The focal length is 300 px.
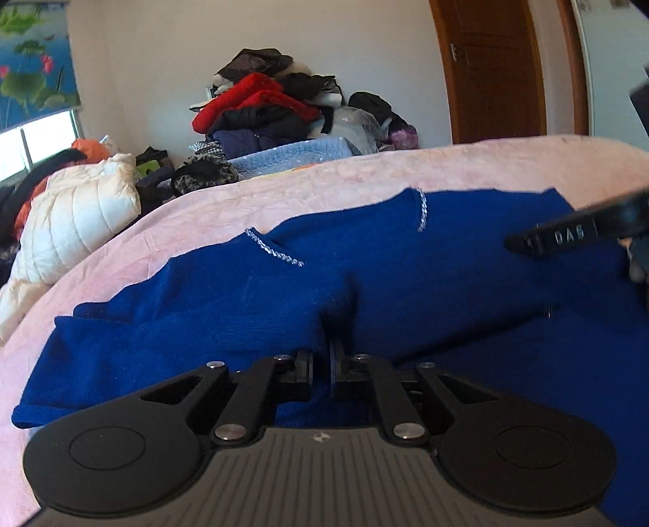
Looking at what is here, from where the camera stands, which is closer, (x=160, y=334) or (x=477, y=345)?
(x=477, y=345)

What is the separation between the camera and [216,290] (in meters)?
0.24

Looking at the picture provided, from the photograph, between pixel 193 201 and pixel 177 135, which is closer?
pixel 193 201

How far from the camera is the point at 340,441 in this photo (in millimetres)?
57

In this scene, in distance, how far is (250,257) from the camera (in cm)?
26.9

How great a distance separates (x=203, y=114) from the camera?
59.57 inches

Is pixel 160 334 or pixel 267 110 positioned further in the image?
pixel 267 110

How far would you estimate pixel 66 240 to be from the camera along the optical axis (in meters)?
0.40

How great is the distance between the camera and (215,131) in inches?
58.09

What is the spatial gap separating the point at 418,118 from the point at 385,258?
7.119 feet

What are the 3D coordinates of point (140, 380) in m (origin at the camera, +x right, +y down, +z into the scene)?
(-0.115, 0.071, 0.161)

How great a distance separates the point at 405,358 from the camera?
0.489ft

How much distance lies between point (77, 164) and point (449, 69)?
2273mm

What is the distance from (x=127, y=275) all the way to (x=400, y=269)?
297 millimetres

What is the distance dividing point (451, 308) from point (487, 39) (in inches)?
98.25

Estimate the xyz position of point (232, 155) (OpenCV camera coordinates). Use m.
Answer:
(-0.440, -0.570, 1.399)

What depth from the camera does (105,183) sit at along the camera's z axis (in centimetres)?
44.9

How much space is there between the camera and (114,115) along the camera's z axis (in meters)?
1.94

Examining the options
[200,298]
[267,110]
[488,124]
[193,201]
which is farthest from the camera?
[488,124]

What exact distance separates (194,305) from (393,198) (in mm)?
226

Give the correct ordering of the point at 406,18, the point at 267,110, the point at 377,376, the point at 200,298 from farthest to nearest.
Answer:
1. the point at 406,18
2. the point at 267,110
3. the point at 200,298
4. the point at 377,376

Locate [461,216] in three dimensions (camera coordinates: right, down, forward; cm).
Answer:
(13.2, -5.0, 26.1)

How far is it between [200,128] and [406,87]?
4.747 ft
